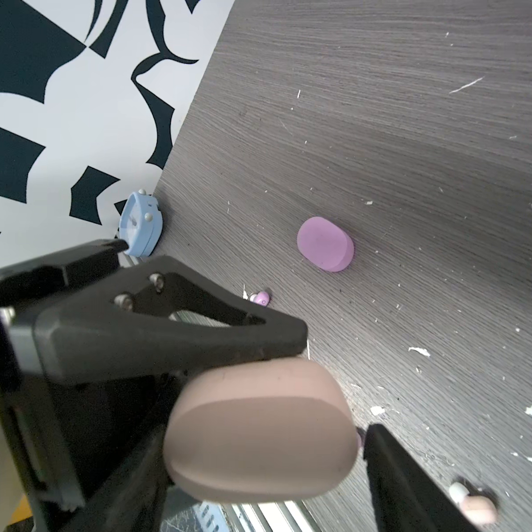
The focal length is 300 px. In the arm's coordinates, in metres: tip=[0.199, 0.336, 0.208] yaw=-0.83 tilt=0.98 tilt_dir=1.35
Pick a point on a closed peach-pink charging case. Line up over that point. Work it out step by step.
Closed peach-pink charging case: pixel (258, 428)
Spot straight below the gripper: (268, 439)
Error right in the picture ≈ 0.003 m
Error up in the picture ≈ 0.004 m
Picture right, in the arm's axes = (cos(yaw), sin(yaw)) = (cos(-0.83), sin(-0.83)) = (0.675, -0.738)
Picture up, in the arm's axes = (-sin(yaw), cos(yaw)) = (0.738, 0.675)
Move = error right · picture right + error up · picture up = 0.003 · (0.675, -0.738) + 0.004 · (0.738, 0.675) = (0.005, 0.000) m
Goal = tip + move = (0.199, 0.336) + (0.005, 0.000) = (0.204, 0.336) m
Length of the move = √(0.005² + 0.000²) = 0.005 m
Lined up before the move (within 0.02 m)? 0.005 < 0.02, so yes
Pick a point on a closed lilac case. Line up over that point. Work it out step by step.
Closed lilac case: pixel (324, 244)
Spot straight below the gripper: (268, 439)
Error right in the picture ≈ -0.067 m (as if seen from straight overhead; perspective puts the point's pixel right of the landing spot)
Error up in the picture ≈ 0.121 m
Picture right, in the arm's axes = (cos(yaw), sin(yaw)) = (cos(-0.83), sin(-0.83)) = (0.675, -0.738)
Picture up, in the arm's axes = (-sin(yaw), cos(yaw)) = (0.738, 0.675)
Move = error right · picture right + error up · picture up = -0.067 · (0.675, -0.738) + 0.121 · (0.738, 0.675) = (0.044, 0.131) m
Goal = tip + move = (0.199, 0.336) + (0.044, 0.131) = (0.243, 0.467) m
Length of the move = √(0.044² + 0.131²) = 0.138 m
Lined up before the move (within 0.02 m)? 0.138 ≥ 0.02, so no
